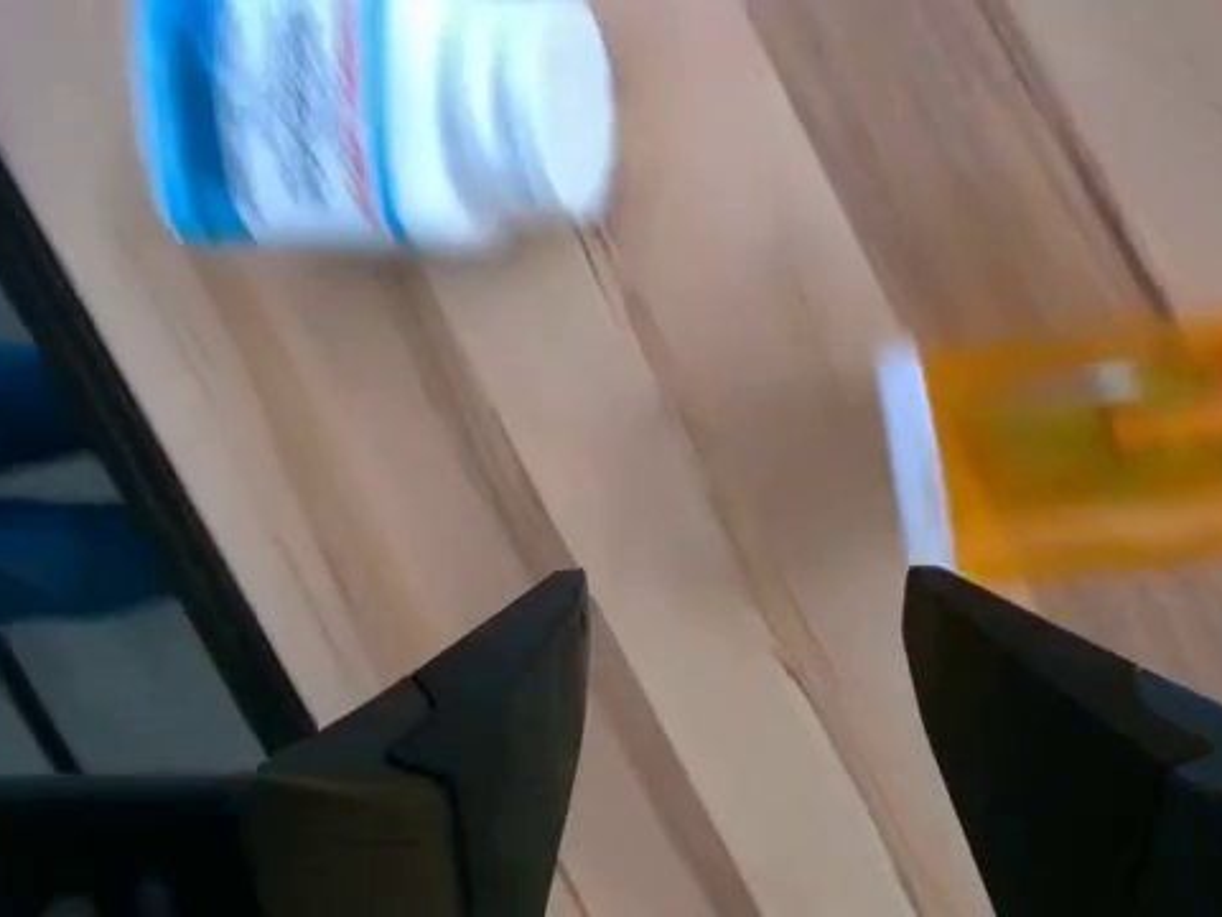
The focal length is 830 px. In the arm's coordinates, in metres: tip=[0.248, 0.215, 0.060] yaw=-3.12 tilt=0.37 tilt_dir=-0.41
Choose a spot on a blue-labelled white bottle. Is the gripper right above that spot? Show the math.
Blue-labelled white bottle: at (362, 123)
Where the gripper would land: (840, 490)
Error right in the image ≈ -0.077 m
Error up in the image ≈ 0.068 m
Image right, in the arm's axes = (cos(yaw), sin(yaw)) = (cos(-3.12), sin(-3.12)) = (-1.000, -0.022)
Image up, in the arm's axes = (-sin(yaw), cos(yaw)) = (0.022, -1.000)
Move = error right * image right + error up * image up = -0.077 * (-1.000, -0.022) + 0.068 * (0.022, -1.000) = (0.078, -0.066) m
New position = tip + move = (0.248, 0.215) + (0.078, -0.066) = (0.326, 0.149) m
Distance to move = sqrt(0.078^2 + (-0.066)^2) = 0.102 m
Lined up (within 0.02 m)? 0.102 >= 0.02, so no
